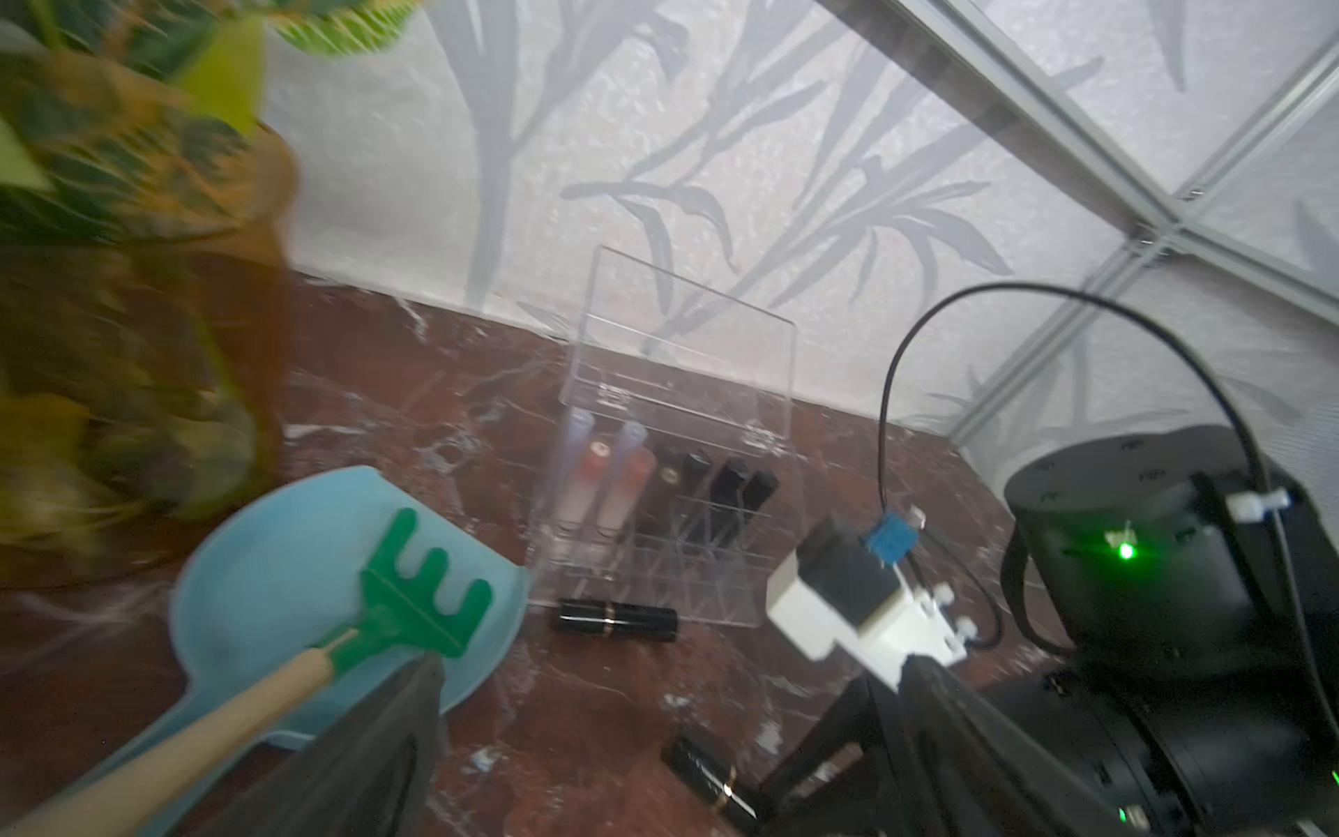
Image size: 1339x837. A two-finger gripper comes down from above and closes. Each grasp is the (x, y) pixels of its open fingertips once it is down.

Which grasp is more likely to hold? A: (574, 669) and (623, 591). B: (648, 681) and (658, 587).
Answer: B

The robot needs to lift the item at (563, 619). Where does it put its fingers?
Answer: [[543, 617], [677, 654]]

